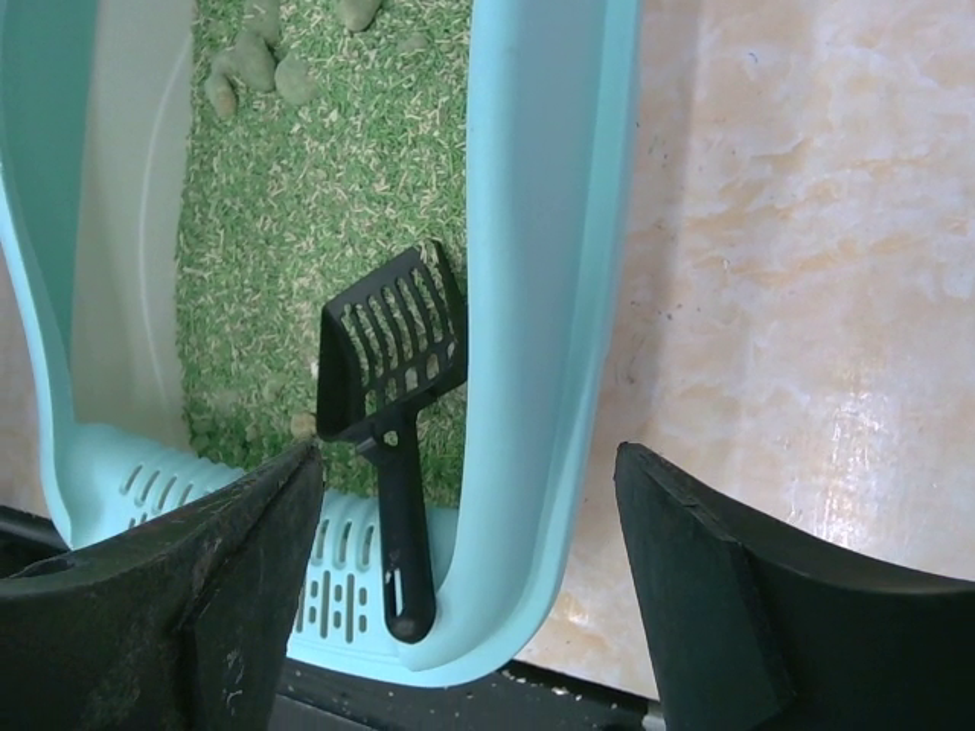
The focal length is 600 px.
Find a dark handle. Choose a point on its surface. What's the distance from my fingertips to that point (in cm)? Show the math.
Where the fingertips would meet: pixel (472, 451), depth ≈ 14.9 cm
Dark handle: pixel (407, 571), depth ≈ 25.1 cm
Ahead = object depth − fingertip depth = 25.1 − 14.9 = 10.2 cm
Right of the fingertips ≈ -3.0 cm
Down from the fingertips ≈ 6.5 cm
Total distance = √(ahead² + right² + down²) = √(10.2² + (-3.0)² + 6.5²) = 12.5 cm
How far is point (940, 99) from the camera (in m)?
0.281
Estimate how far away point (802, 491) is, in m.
0.306
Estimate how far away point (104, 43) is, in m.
0.358
